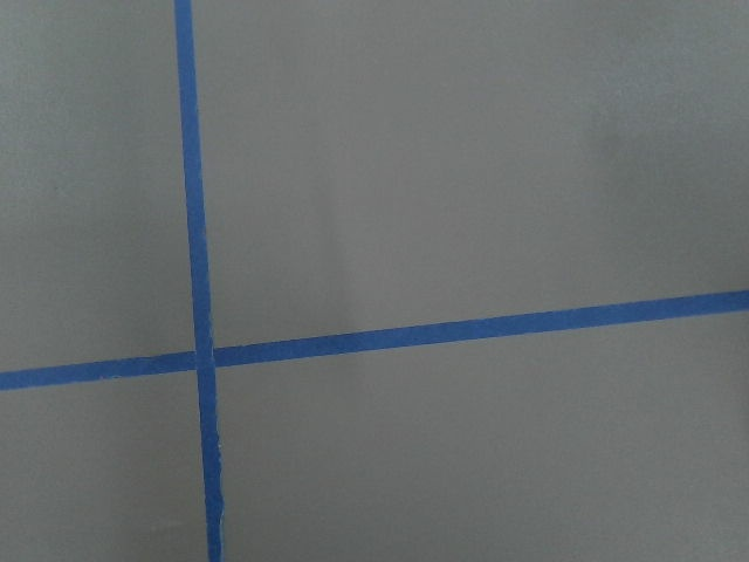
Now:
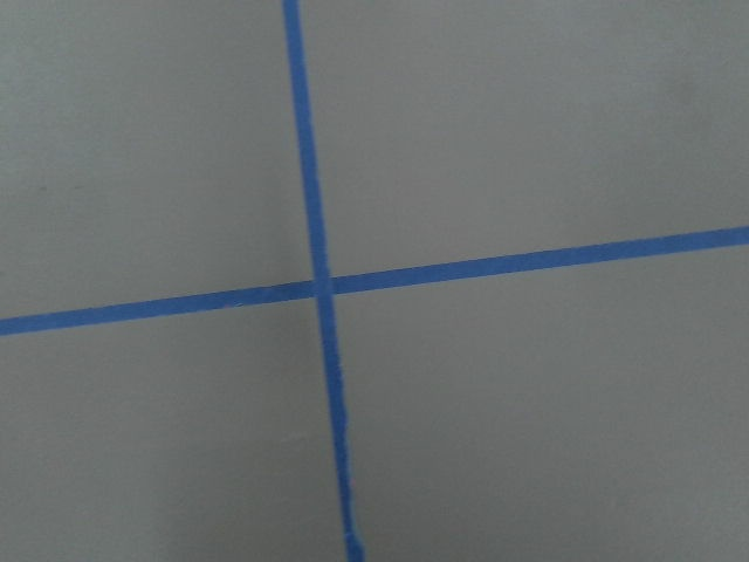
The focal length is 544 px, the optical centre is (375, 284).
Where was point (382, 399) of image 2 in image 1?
[263, 486]
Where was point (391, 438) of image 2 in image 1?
[271, 530]
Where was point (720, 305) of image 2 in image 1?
[636, 388]
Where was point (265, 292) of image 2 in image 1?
[142, 362]
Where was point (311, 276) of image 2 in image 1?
[193, 347]
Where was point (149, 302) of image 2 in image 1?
[20, 371]
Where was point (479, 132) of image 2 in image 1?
[379, 192]
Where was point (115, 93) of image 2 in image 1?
out of view
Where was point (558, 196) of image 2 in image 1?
[462, 263]
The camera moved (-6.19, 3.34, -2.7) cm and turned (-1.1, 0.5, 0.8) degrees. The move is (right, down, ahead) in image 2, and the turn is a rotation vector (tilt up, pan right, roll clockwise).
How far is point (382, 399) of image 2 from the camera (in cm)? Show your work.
In image 1: (263, 486)
Lens distortion: small
Corrected for the turn = (263, 486) rotated by (1.1, -0.5, -0.8) degrees = (262, 476)
Disparity in x = 262 − 382 = -120 px
Pixels from centre = 262 − 375 = -113 px
Depth = (focal length × move right − pixels from centre × move ahead) / disparity = (544 × (-6.19) − (-113) × (-2.7)) / (-120) = (-3367.36 − 305.1) / (-120) = -3672.46 / (-120) = 30.6 cm
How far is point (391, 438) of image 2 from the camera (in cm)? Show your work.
In image 1: (271, 530)
Lens distortion: small
Corrected for the turn = (271, 530) rotated by (1.1, -0.5, -0.8) degrees = (270, 519)
Disparity in x = 270 − 391 = -121 px
Pixels from centre = 270 − 375 = -105 px
Depth = (focal length × move right − pixels from centre × move ahead) / disparity = (544 × (-6.19) − (-105) × (-2.7)) / (-121) = (-3367.36 − 283.5) / (-121) = -3650.86 / (-121) = 30.2 cm
